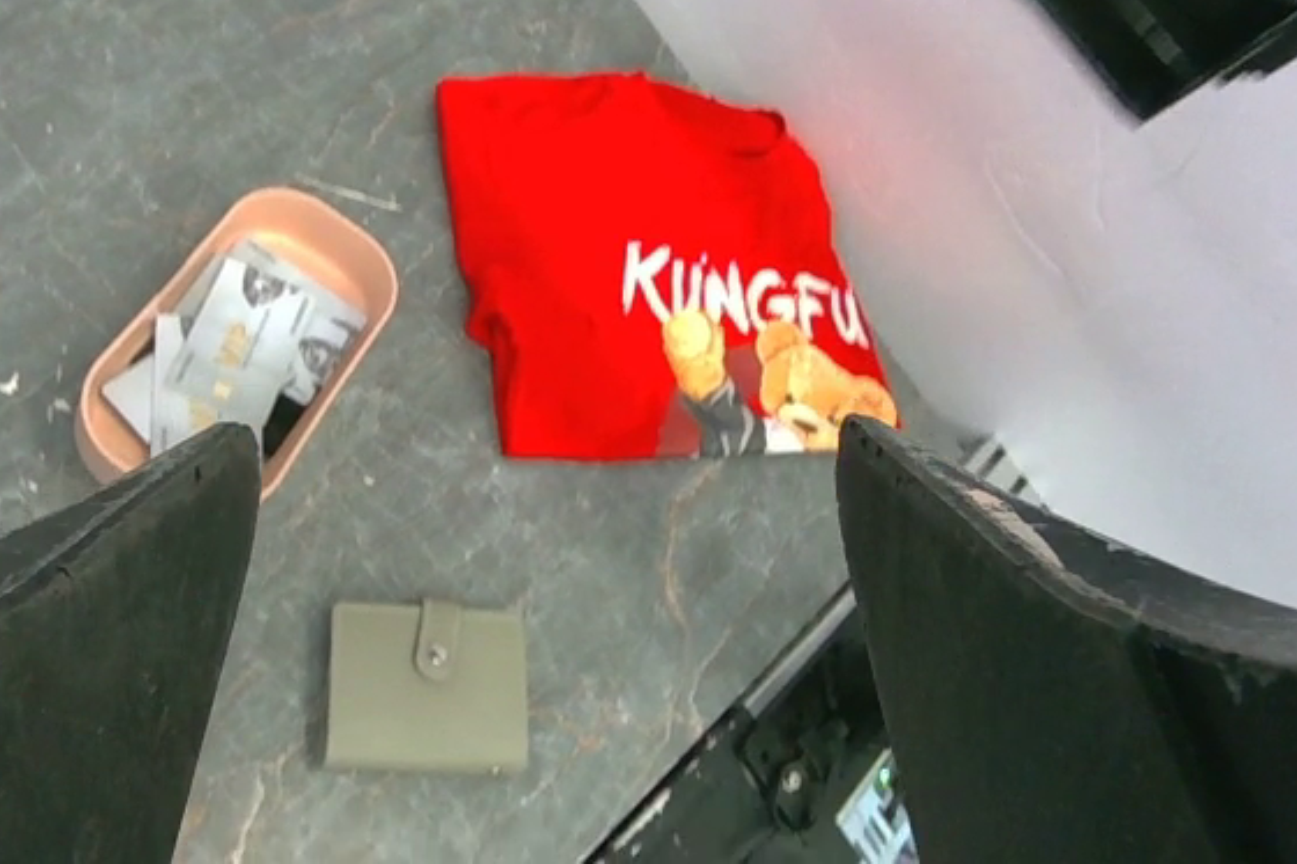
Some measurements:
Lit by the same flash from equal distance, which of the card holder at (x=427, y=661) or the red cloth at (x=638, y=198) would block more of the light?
the red cloth

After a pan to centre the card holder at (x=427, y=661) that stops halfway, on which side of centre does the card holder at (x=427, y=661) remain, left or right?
left

